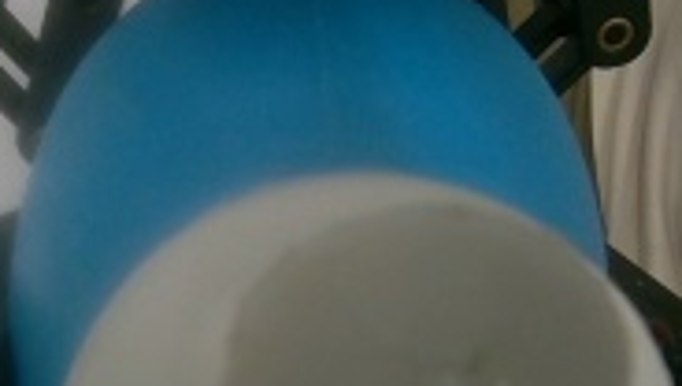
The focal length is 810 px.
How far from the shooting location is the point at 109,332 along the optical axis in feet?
0.195

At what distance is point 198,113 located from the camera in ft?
0.233

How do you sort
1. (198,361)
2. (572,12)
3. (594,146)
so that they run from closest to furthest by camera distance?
(198,361), (572,12), (594,146)

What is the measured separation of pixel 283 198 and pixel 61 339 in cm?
2.5

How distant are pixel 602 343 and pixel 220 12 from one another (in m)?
0.046

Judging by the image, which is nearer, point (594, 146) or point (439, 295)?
point (439, 295)

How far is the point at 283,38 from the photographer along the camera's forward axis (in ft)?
0.249

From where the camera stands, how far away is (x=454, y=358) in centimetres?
6.1

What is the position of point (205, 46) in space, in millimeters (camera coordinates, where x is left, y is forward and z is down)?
(13, 76, -14)

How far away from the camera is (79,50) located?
0.111 meters

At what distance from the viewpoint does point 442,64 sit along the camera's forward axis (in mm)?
77

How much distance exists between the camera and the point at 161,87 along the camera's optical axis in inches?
2.92

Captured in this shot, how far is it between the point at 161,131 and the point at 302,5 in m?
0.020

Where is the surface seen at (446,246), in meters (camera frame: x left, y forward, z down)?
(-0.007, 0.061, 0.004)

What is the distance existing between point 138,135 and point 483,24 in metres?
0.037

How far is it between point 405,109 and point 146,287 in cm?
2.7

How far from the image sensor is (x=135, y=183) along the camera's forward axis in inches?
2.70

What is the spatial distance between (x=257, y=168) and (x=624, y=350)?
31 mm

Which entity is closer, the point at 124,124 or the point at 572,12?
the point at 124,124

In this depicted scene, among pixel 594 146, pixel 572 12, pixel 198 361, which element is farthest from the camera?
pixel 594 146

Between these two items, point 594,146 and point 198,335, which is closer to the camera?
point 198,335

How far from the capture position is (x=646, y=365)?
66 millimetres

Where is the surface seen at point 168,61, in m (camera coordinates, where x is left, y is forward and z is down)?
(0.017, 0.076, -0.013)
